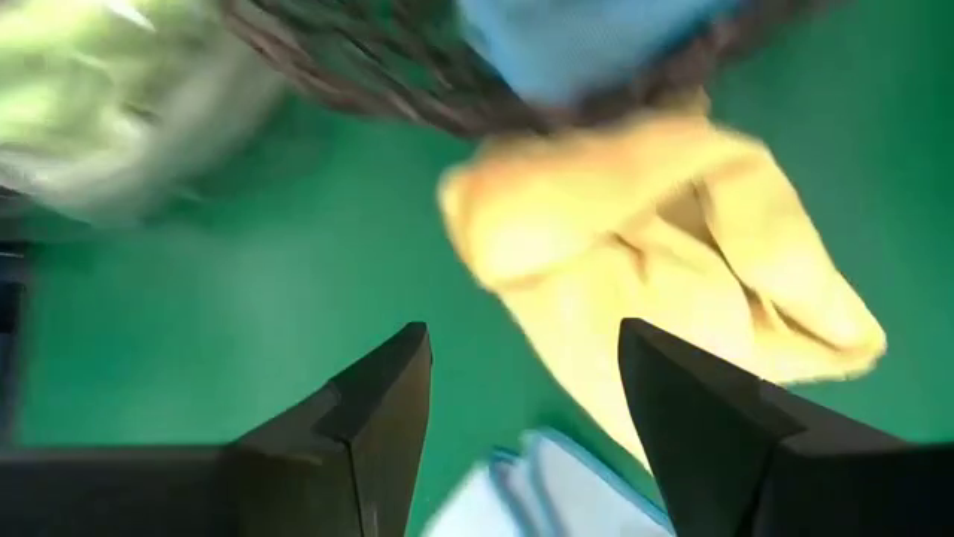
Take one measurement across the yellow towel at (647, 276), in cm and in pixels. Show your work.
Real size ≈ 13.1 cm
Opposite edges: (534, 348), (792, 185)
Apparent size = √((792 - 534)² + (348 - 185)²) = 305 px
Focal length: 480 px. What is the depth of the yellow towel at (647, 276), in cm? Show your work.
Depth = focal length · real size / apparent size = 480 · 13.1 / 305 = 20.6 cm
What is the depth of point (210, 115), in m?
0.276
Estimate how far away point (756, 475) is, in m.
0.061
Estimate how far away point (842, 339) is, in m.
0.208
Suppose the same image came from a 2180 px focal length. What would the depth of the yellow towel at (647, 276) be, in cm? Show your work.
Depth = focal length · real size / apparent size = 2180 · 13.1 / 305 = 93.6 cm
